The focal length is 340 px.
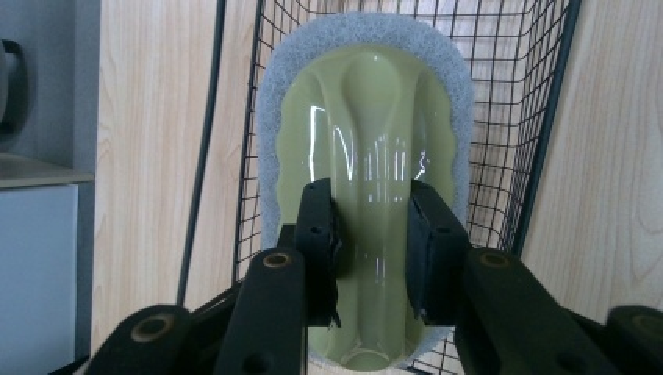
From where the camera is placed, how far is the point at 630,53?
0.602 feet

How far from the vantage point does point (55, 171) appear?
1197 mm

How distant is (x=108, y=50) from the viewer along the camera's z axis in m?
0.339

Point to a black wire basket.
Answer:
(508, 94)

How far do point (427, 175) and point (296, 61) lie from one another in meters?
0.057

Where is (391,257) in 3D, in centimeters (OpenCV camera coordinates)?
(1.7, 1.9, 9.1)

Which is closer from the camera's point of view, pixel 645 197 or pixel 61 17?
pixel 645 197

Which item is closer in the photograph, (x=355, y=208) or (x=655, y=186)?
(x=355, y=208)

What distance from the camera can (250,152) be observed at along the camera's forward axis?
0.282m

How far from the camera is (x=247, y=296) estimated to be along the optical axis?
6.2 centimetres

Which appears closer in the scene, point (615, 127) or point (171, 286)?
point (615, 127)

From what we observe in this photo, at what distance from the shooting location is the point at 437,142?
105 mm

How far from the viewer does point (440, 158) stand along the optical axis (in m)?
0.107

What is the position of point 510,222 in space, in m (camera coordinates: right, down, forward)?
(0.113, 0.022, 0.211)

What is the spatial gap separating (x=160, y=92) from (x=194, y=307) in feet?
0.682

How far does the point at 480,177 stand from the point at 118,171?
0.346 m

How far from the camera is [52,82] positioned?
1.223 metres

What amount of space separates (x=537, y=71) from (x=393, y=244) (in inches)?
6.88
